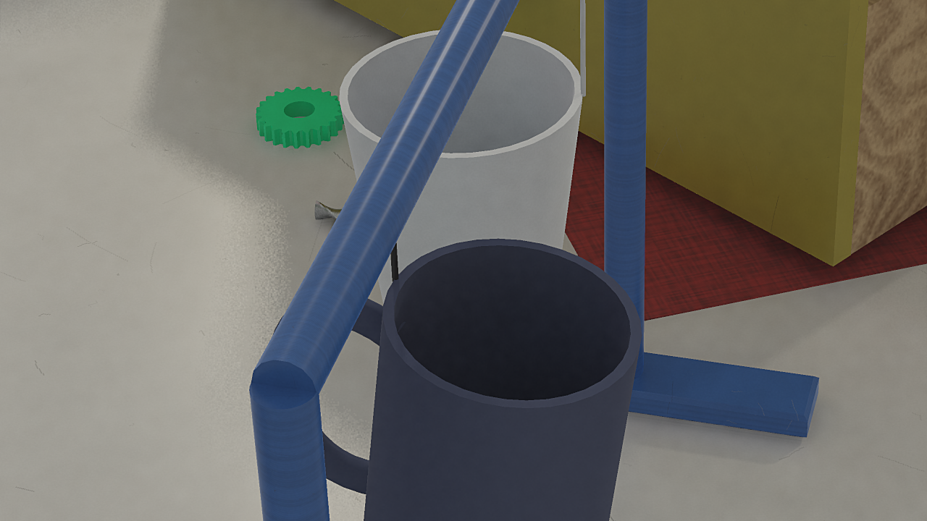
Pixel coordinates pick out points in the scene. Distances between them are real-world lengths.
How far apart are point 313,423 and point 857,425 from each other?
485 millimetres

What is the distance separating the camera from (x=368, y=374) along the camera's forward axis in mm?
1083

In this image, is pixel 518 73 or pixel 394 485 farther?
pixel 518 73

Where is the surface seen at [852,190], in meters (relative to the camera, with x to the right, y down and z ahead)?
(0.169, -0.030, 1.097)

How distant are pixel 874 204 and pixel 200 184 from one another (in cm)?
32.0

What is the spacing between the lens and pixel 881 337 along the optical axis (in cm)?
109.2

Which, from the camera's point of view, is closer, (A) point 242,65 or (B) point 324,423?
(B) point 324,423

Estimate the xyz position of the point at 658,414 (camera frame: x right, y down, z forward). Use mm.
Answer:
(81, 64, 1050)

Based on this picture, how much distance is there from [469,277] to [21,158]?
56.8 centimetres

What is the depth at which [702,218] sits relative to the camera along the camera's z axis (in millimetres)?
1167

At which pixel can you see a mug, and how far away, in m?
(501, 349), 0.726 m

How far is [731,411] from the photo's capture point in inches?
40.91

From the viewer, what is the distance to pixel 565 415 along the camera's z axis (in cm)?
65.6

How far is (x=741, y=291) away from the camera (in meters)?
1.121

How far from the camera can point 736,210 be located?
45.08 inches

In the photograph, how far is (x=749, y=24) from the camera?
42.74 inches

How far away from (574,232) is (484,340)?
1.450 feet

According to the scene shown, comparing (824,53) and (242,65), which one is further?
(242,65)
